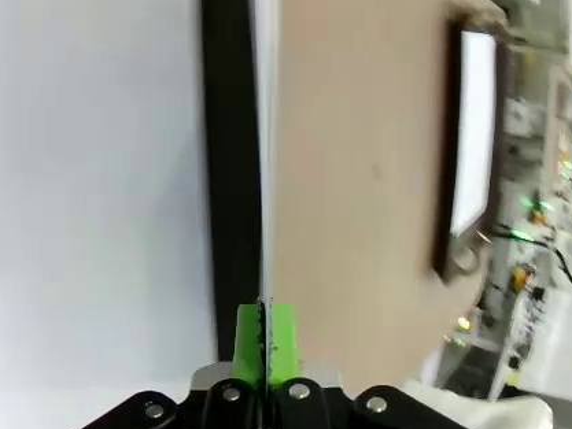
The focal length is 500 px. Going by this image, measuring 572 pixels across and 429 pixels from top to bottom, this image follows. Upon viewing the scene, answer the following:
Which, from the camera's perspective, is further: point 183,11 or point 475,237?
point 475,237

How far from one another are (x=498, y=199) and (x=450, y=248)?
0.868 feet

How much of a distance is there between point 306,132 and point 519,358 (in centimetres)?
237.9

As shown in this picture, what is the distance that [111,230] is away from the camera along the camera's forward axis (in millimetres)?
252

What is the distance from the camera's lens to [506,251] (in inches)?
88.26

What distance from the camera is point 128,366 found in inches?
11.00

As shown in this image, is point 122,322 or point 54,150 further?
point 122,322

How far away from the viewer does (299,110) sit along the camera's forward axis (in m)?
0.372

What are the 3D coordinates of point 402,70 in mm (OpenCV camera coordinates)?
(126, -151, 505)

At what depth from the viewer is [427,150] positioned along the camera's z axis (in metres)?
0.597

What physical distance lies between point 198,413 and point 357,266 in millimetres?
408

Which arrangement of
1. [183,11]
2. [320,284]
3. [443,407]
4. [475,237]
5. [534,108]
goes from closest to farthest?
[183,11], [320,284], [475,237], [443,407], [534,108]

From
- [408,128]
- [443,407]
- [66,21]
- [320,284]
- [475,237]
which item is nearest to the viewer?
[66,21]

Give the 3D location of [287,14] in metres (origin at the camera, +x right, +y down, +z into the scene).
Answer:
(0.003, -0.144, 0.339)

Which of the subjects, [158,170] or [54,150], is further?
[158,170]

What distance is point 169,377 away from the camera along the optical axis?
0.310 m

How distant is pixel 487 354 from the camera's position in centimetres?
292.5

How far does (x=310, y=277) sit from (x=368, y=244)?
4.20 inches

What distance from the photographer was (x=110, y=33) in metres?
0.226

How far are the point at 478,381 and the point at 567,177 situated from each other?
1.390 metres

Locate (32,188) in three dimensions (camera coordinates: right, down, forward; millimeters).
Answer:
(-118, -11, 210)

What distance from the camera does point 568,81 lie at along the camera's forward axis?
7.209 feet

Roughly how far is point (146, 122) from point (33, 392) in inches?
6.27
